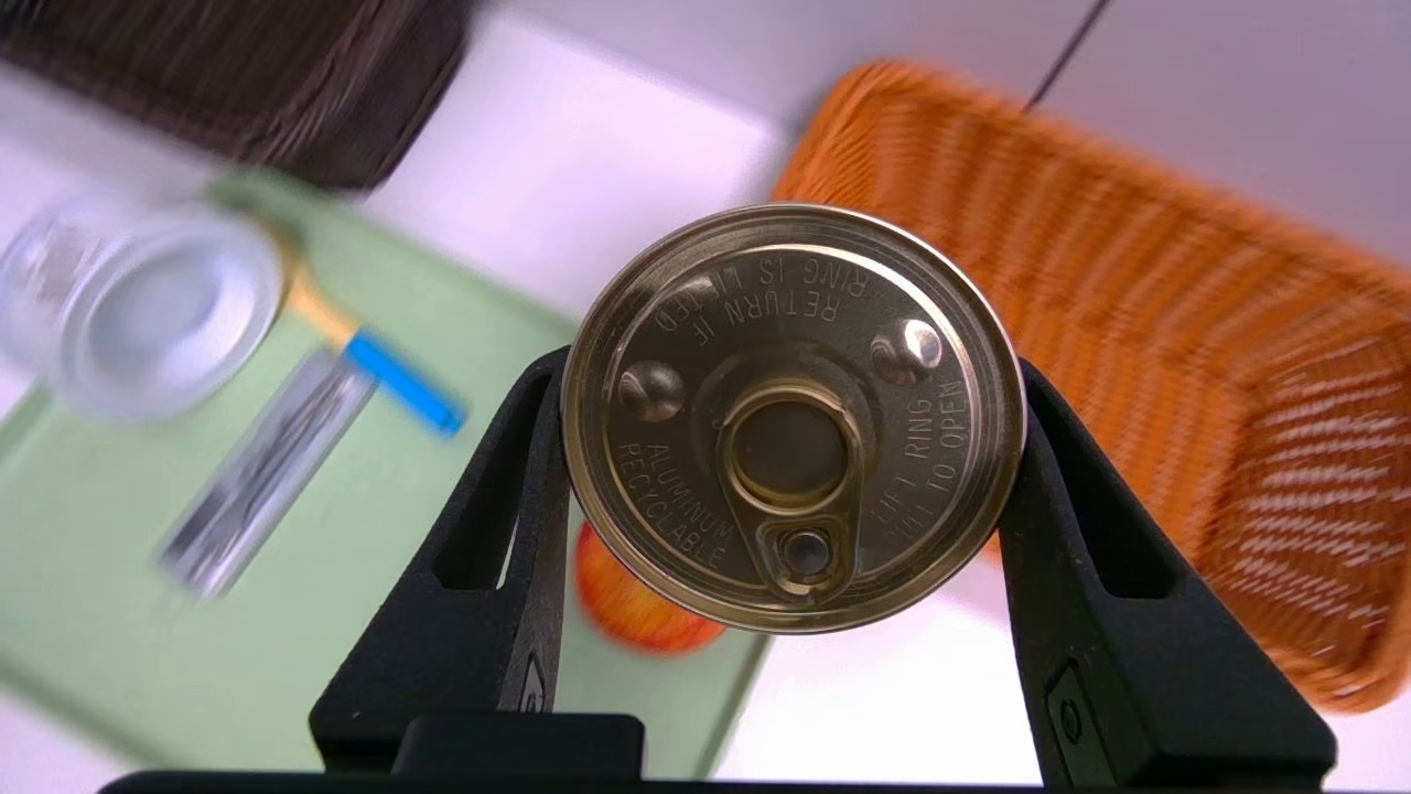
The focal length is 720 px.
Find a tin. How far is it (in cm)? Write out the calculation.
Location: (796, 387)
Opposite edges: (563, 418), (1024, 418)
Size in pixels = 1024 - 563 = 461 px
Real size ≈ 6.7 cm
Depth = focal length * real size / size in pixels = 720 * 6.7 / 461 = 10.5 cm
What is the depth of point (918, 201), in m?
0.38
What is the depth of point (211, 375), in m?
0.35
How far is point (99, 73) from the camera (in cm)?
30.8
